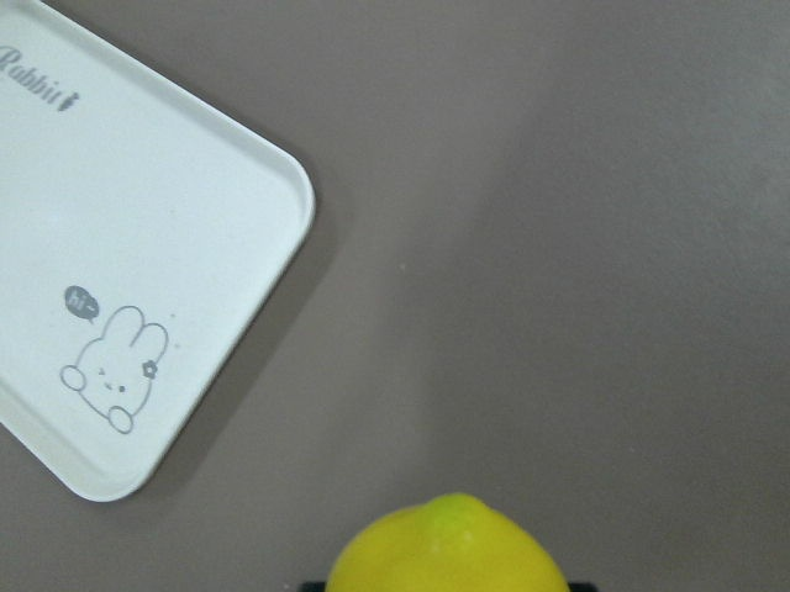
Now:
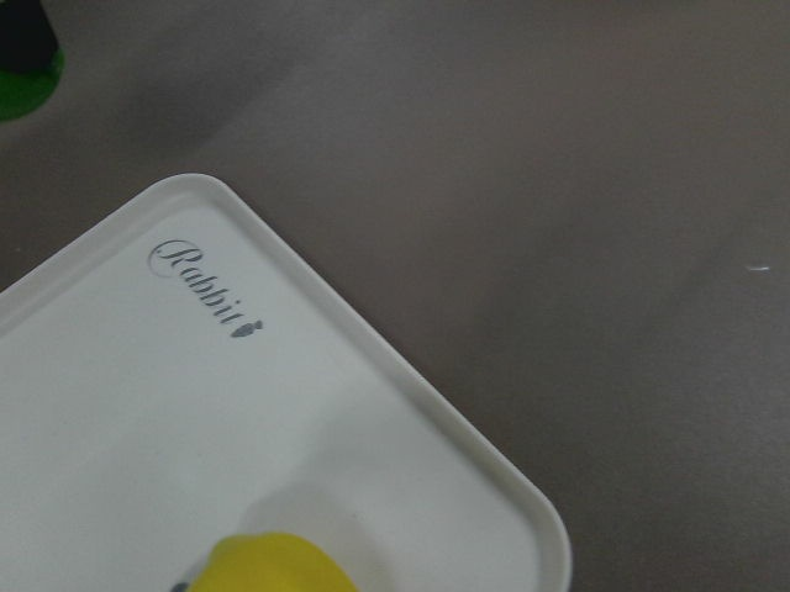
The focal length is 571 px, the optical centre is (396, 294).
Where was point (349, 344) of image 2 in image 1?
[268, 169]
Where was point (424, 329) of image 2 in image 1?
[323, 148]
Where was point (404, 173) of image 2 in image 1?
[302, 22]
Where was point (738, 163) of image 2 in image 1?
out of view
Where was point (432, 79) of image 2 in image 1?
out of view
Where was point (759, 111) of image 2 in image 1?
out of view
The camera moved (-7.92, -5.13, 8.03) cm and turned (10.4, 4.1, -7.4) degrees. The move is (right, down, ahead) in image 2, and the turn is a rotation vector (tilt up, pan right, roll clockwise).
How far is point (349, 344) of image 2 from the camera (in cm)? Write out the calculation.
In image 1: (268, 169)
Lens distortion: small
Corrected for the turn = (268, 169) rotated by (-10.4, -4.1, 7.4) degrees = (239, 255)
Parallax in x = 239 - 349 = -110 px
Pixels from centre = 239 - 396 = -157 px
Depth = (focal length · move right - pixels from centre · move ahead) / parallax = (571 · (-7.92) - (-157) · 8.03) / (-110) = (-4522.32 - (-1260.71)) / (-110) = -3261.61 / (-110) = 29.7 cm
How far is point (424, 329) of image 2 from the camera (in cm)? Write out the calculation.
In image 1: (323, 148)
Lens distortion: small
Corrected for the turn = (323, 148) rotated by (-10.4, -4.1, 7.4) degrees = (296, 243)
Parallax in x = 296 - 424 = -128 px
Pixels from centre = 296 - 396 = -100 px
Depth = (focal length · move right - pixels from centre · move ahead) / parallax = (571 · (-7.92) - (-100) · 8.03) / (-128) = (-4522.32 - (-803)) / (-128) = -3719.32 / (-128) = 29.1 cm
